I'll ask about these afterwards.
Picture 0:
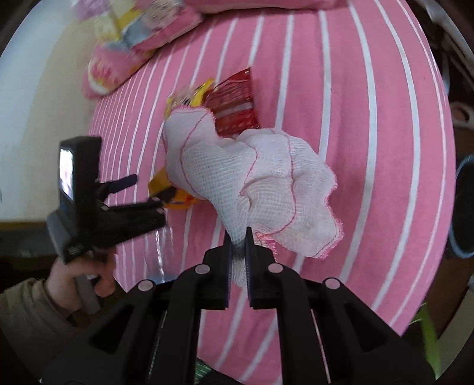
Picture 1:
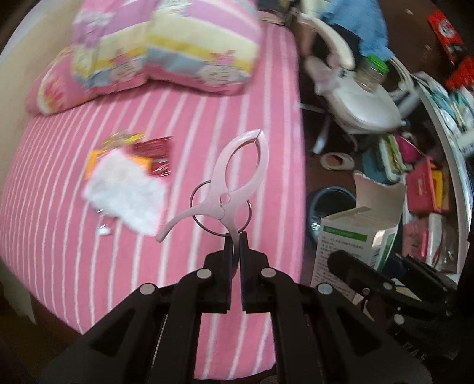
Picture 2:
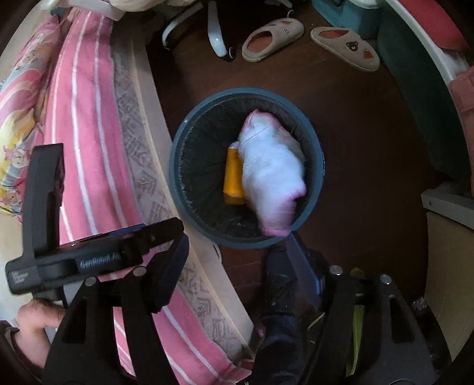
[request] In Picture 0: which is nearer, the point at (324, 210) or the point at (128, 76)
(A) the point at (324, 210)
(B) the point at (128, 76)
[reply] A
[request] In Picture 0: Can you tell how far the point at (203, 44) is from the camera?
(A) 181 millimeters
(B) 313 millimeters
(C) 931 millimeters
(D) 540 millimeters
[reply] B
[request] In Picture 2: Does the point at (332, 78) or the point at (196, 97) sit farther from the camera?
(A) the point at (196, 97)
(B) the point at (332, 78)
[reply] A
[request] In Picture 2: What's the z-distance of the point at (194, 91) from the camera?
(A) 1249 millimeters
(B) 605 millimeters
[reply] B
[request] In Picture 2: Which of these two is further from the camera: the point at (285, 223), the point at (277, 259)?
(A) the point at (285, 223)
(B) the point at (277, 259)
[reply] B
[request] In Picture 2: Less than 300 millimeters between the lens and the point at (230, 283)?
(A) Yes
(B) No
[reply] B
